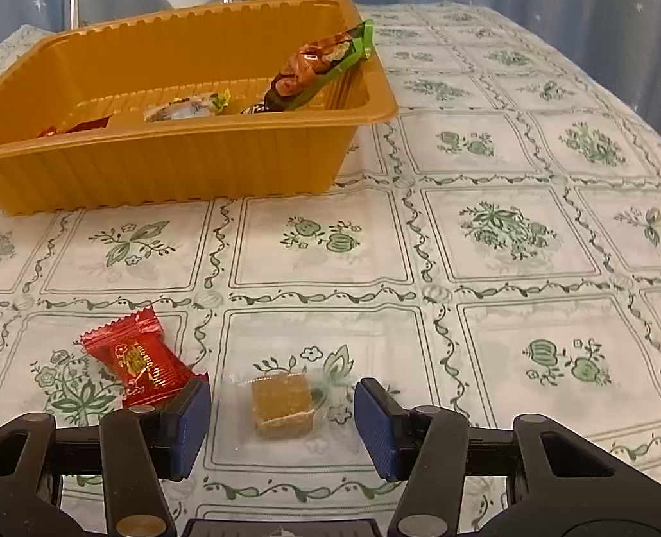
Relative to the camera, the green-edged bar near (321, 67) sits at a depth of 247 mm.
Seen from the camera, pixel (16, 108) lies further off than pixel (597, 240) by about 52 mm.
The real-world distance between the green-edged bar near (321, 67) and pixel (199, 512) is approximately 222 mm.
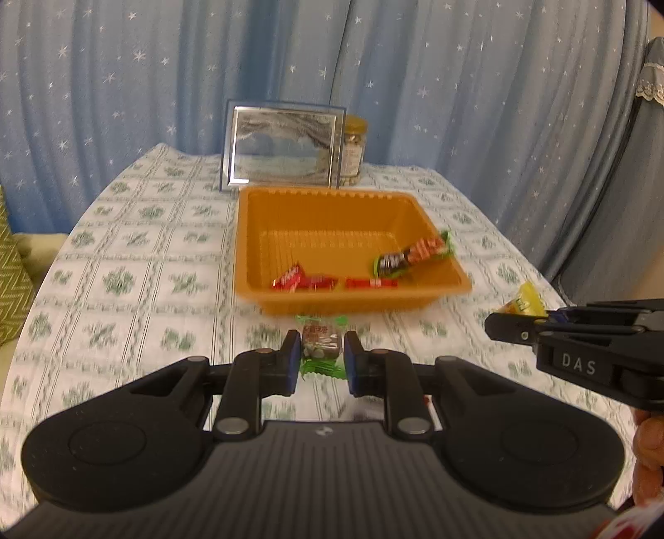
Relative to the camera, pixel (91, 180) sits at a depth of 682 mm.
Seen from the camera, pixel (550, 144) lies further off than the brown candy near (321, 341) by about 769 mm.
The real-world distance between the brown candy near (321, 341) and pixel (370, 167) is approximately 672 mm.
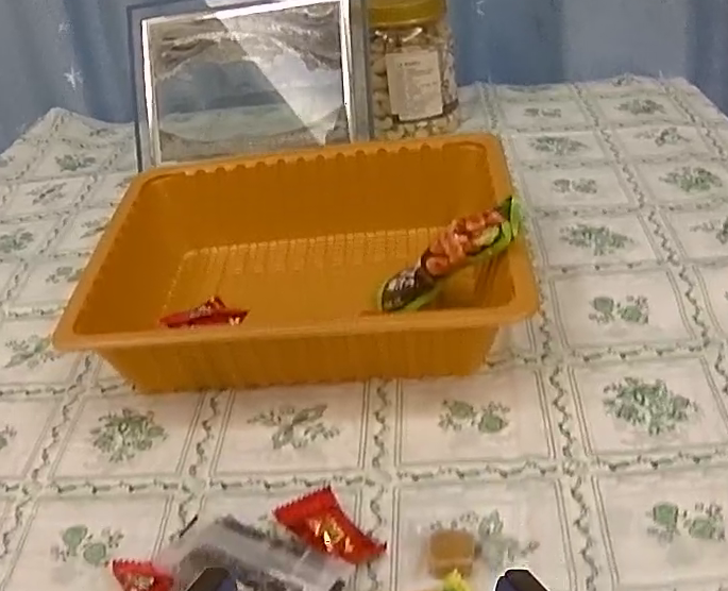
Relative to the camera, pixel (708, 224) sits at a depth of 561 mm.
Seen from the camera, pixel (207, 322) lies further off than the loose snacks near (305, 563) by about 167 mm.
The real-world distance between the loose snacks near (305, 563) and the orange tray near (263, 357) is approximately 142 mm.
